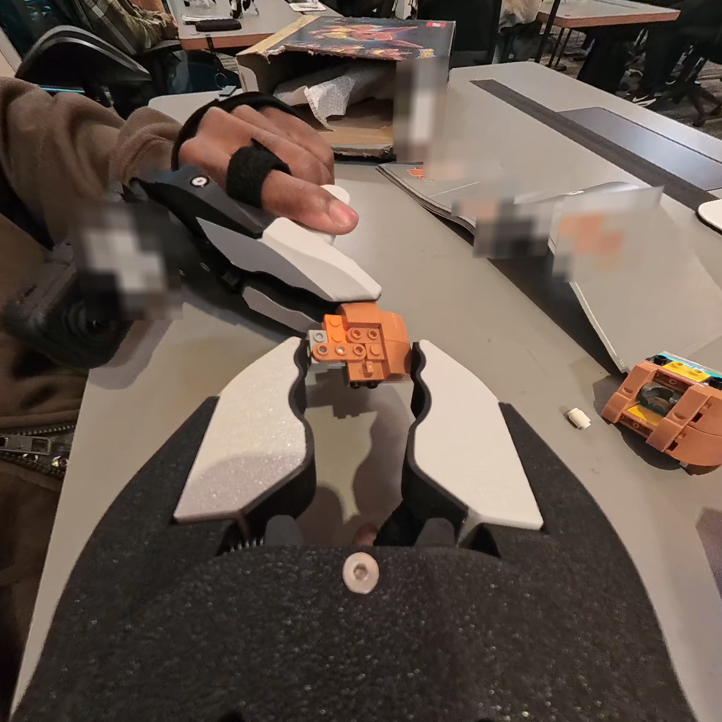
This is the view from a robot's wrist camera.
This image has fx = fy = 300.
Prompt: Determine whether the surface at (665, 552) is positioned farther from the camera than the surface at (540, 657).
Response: yes

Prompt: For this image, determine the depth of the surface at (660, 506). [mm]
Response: 157 mm

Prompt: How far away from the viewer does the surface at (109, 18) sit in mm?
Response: 1162 mm

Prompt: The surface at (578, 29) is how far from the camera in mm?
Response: 1641 mm

